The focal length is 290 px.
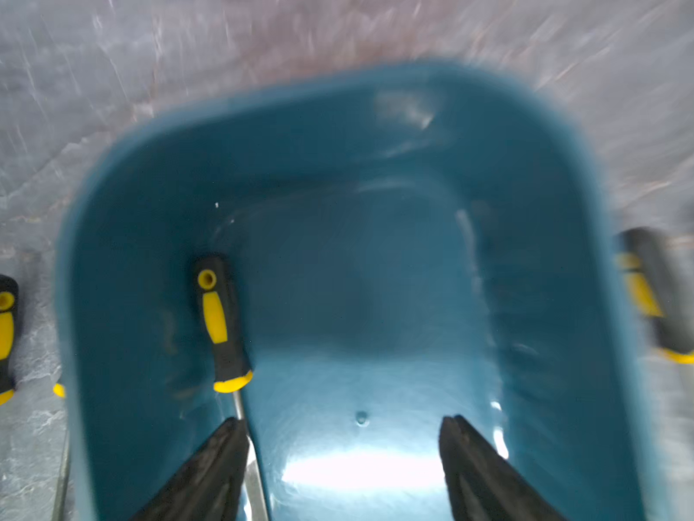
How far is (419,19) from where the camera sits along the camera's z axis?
0.155 m

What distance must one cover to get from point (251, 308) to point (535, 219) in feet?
0.418

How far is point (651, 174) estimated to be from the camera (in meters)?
0.150

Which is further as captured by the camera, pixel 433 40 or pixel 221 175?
pixel 433 40

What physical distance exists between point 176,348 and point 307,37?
159 mm

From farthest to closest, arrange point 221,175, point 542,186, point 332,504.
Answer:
point 332,504
point 221,175
point 542,186

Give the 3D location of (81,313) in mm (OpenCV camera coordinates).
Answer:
(-81, 15, 87)

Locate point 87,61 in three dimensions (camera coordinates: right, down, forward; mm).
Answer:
(-141, -101, 156)

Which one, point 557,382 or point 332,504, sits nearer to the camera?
point 557,382

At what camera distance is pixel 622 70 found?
0.152 metres

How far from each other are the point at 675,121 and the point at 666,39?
0.040 meters

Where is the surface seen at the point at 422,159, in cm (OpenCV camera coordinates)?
(3.4, -4.3, 13.3)

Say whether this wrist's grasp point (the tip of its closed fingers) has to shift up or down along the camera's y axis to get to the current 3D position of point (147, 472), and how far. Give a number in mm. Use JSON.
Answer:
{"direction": "down", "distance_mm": 18}

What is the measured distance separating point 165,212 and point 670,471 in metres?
0.261

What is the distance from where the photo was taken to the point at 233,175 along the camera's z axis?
126mm

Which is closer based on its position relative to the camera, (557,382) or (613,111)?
(557,382)

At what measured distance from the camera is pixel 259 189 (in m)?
0.140

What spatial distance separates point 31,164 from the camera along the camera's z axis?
0.154m

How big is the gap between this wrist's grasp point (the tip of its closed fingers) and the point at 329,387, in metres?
0.052

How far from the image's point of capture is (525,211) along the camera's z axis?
106 mm

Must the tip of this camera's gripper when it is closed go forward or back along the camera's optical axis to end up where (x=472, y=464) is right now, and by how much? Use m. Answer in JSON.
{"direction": "back", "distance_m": 0.022}

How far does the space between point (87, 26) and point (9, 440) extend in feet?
0.694

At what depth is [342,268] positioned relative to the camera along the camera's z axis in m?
0.146

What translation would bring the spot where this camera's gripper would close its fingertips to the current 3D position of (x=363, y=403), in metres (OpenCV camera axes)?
(0.009, 0.015, 0.050)

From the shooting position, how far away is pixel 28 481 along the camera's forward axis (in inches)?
5.82

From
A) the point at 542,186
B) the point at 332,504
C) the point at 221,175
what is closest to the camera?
the point at 542,186

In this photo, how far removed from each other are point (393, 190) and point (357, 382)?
9.2cm
